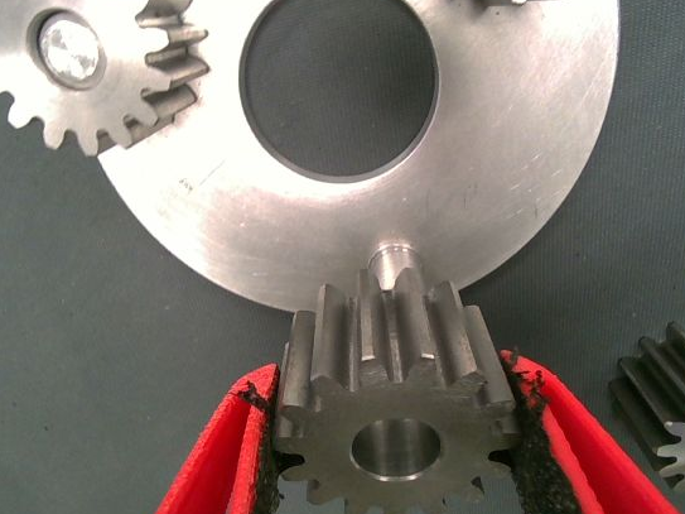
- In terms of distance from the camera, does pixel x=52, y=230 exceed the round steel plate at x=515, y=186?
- yes
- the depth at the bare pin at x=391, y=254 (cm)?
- approx. 13.8 cm
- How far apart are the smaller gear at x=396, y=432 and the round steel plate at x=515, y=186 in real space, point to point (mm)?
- approx. 75 mm
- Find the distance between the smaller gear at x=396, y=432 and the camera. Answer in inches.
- approx. 3.5 in
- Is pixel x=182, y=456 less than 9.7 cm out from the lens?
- no
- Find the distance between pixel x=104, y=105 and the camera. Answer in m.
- approx. 0.099 m
